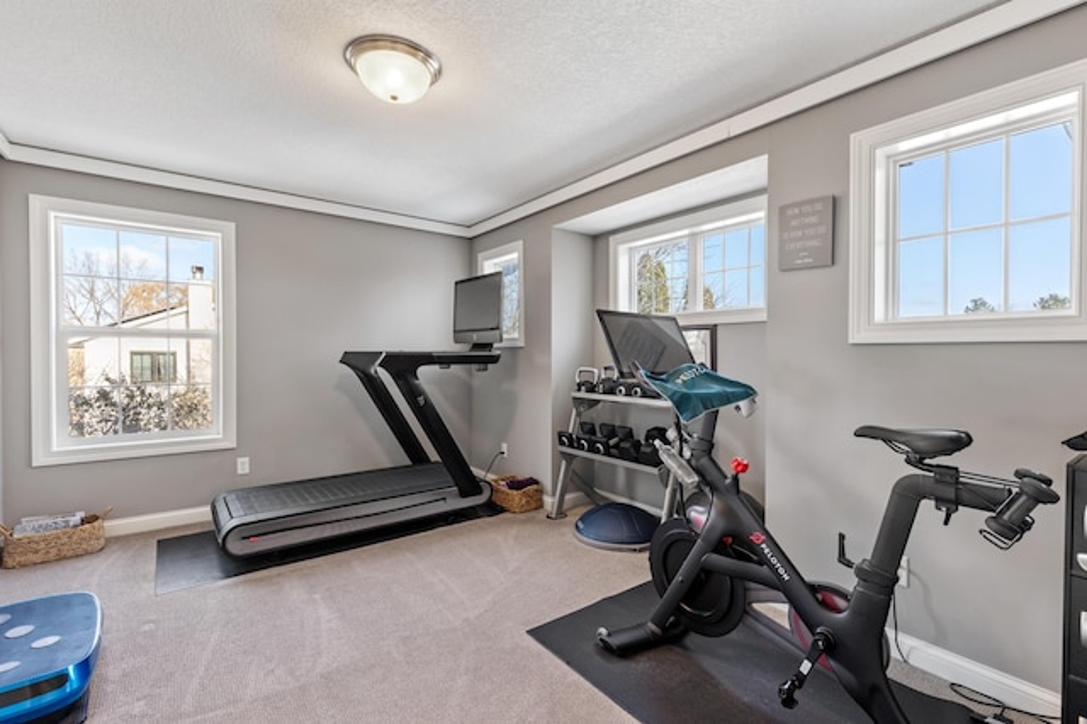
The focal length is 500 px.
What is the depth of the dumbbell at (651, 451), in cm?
345.5
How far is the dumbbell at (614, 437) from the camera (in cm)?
387.1
